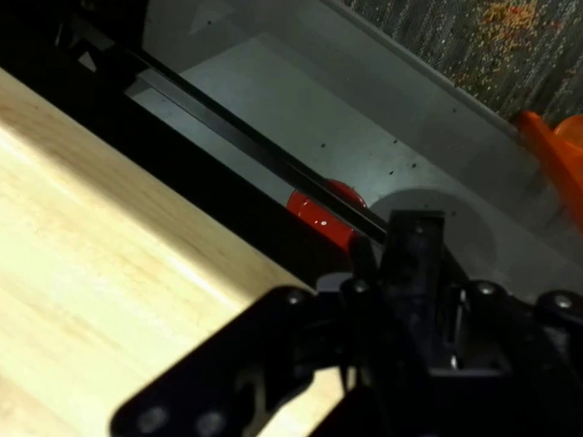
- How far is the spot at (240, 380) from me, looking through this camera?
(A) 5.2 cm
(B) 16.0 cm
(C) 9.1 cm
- (C)
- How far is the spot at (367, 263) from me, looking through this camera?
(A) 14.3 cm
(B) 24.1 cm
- (A)
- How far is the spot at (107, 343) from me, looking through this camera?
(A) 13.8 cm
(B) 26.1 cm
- (B)
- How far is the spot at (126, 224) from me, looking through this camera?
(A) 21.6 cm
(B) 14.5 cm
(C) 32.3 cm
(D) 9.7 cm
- (A)
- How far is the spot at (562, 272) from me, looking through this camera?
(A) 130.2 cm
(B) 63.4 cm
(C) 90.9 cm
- (A)
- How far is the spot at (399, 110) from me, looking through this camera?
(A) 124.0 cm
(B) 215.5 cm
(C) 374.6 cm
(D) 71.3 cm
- (A)
